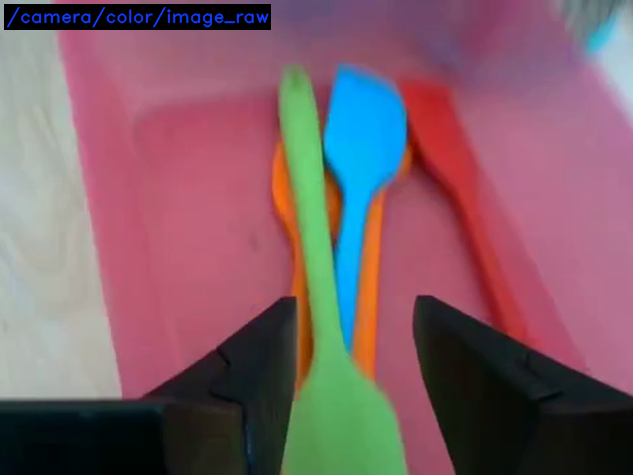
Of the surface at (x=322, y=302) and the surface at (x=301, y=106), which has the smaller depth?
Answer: Going with the surface at (x=322, y=302).
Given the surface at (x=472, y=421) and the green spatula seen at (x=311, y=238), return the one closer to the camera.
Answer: The surface at (x=472, y=421).
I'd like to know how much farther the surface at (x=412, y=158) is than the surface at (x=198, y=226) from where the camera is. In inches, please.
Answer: Roughly 1.3in farther from the camera.
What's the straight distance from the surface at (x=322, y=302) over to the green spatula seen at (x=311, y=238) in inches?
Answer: Approximately 1.0in.
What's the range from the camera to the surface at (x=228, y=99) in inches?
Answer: That's 8.5in.
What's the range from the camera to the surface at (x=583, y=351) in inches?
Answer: I'd say 7.5in.
